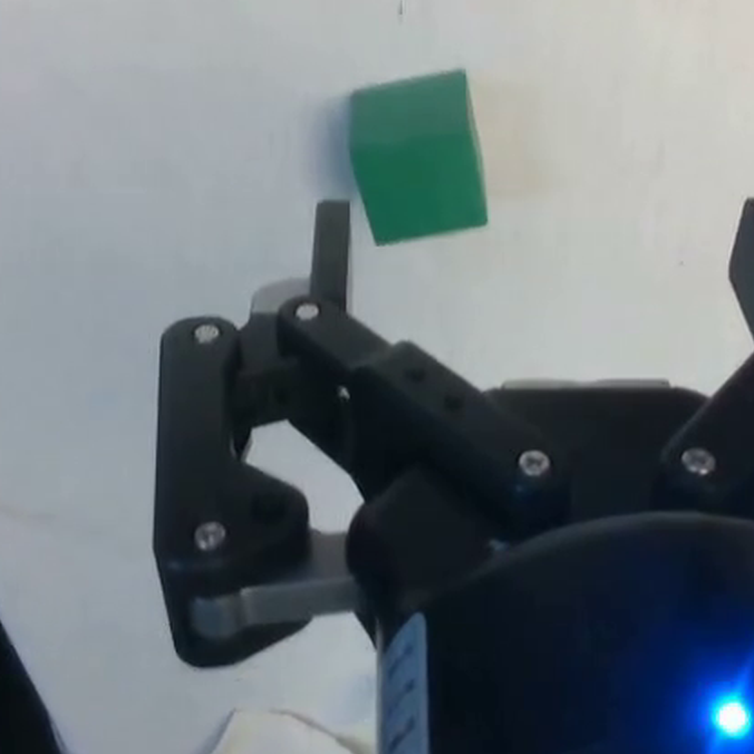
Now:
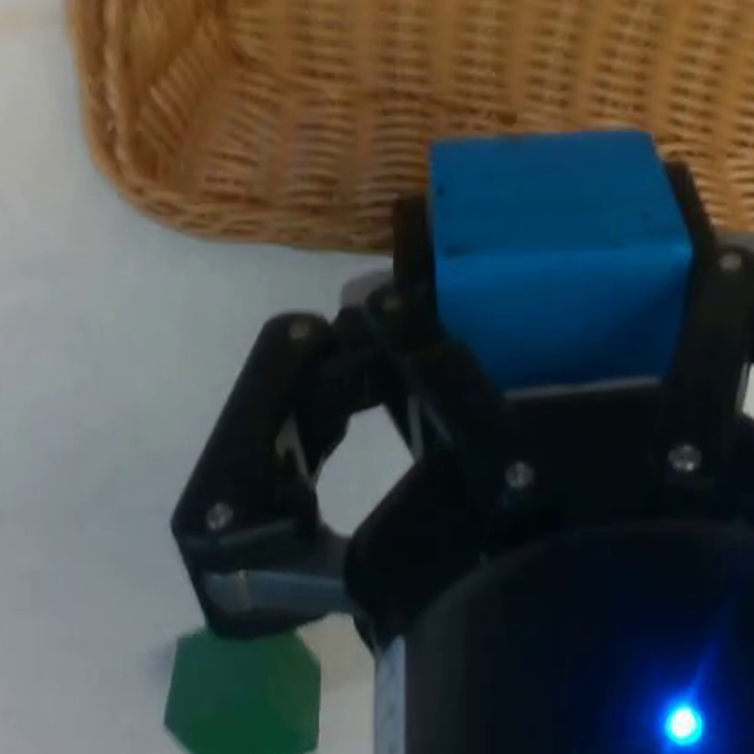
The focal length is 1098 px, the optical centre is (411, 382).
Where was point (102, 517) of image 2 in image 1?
out of view
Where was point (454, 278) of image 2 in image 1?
out of view
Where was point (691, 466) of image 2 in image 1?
moved
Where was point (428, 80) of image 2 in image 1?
out of view
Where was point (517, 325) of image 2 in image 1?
out of view
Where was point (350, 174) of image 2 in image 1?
out of view
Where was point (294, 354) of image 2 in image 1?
moved
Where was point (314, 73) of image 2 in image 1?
out of view
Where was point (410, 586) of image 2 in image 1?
moved
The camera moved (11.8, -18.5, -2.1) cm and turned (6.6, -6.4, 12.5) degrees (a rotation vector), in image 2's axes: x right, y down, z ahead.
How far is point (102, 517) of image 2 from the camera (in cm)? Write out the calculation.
In image 1: out of view, so can't triangulate
Depth by eye ≈ 47.1 cm
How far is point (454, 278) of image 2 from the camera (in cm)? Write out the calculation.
In image 1: out of view, so can't triangulate
Depth by eye ≈ 18.2 cm
